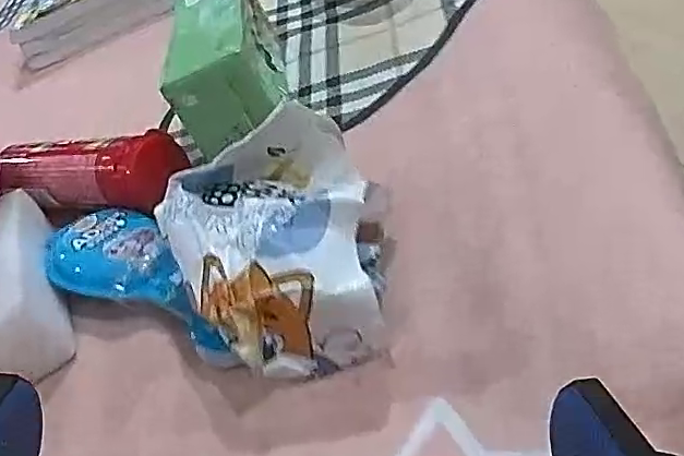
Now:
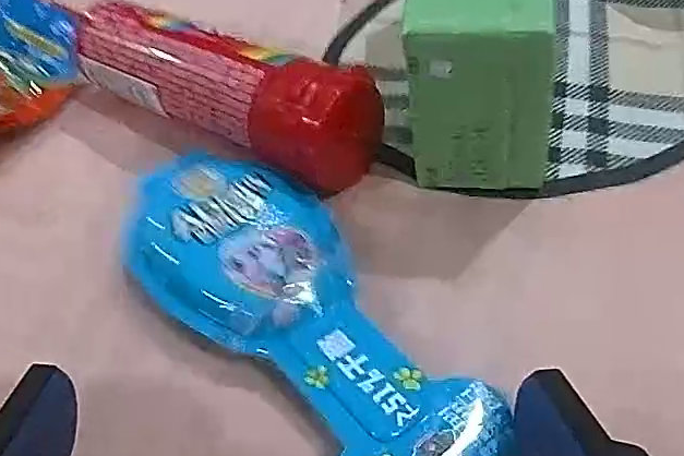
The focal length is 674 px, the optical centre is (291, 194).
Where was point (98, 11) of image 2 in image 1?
[2, 157]
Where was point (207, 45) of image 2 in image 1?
[65, 151]
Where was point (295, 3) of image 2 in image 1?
[131, 109]
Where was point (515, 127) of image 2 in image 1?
[252, 118]
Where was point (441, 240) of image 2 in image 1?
hidden
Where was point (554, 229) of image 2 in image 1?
hidden
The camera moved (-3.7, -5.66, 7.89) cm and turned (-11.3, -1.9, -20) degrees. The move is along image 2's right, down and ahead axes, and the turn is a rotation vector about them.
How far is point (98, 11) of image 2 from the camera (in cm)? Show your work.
In image 1: (2, 157)
Lens distortion: too large to triangulate
Estimated depth ≈ 18.4 cm
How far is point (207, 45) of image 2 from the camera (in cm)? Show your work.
In image 1: (65, 151)
Lens distortion: too large to triangulate
Estimated depth ≈ 16.4 cm
